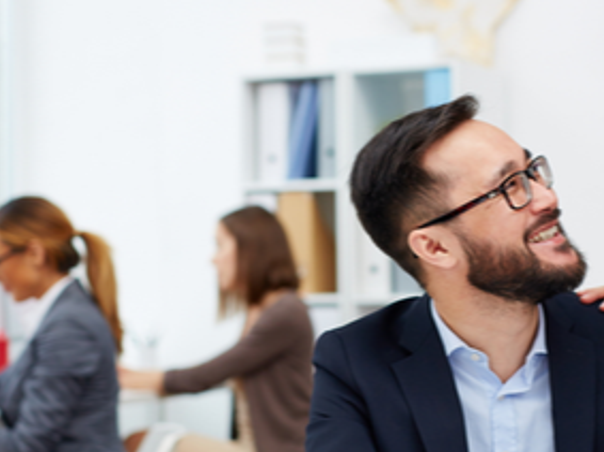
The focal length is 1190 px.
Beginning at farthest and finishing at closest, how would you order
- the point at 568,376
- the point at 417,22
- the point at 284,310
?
1. the point at 417,22
2. the point at 284,310
3. the point at 568,376

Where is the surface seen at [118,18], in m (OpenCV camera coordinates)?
(-0.70, -0.80, 4.70)

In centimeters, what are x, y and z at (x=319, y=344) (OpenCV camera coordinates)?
(2, 16, 158)

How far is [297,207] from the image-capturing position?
3.99m

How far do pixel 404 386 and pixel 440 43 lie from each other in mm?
2718

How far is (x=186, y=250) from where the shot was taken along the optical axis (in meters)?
4.52

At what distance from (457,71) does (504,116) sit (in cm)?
37

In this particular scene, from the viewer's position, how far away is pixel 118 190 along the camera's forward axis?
4.63 m

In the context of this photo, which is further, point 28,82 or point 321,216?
point 28,82

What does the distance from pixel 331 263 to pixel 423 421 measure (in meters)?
2.51

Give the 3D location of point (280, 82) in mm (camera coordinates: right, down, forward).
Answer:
(-70, -486, 4065)

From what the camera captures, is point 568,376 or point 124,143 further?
point 124,143

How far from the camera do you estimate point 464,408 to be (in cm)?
154

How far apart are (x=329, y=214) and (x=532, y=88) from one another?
81cm

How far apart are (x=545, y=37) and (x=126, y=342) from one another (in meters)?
1.90

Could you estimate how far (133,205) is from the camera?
182 inches

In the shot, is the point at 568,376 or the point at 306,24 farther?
the point at 306,24

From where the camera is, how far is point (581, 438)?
1.46m

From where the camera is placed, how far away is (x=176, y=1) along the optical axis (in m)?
4.63

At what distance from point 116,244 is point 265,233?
1.22 meters

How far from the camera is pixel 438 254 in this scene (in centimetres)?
163

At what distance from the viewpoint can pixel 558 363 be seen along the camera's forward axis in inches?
59.8

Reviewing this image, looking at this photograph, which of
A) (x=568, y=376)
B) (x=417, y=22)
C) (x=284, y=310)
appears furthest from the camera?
(x=417, y=22)
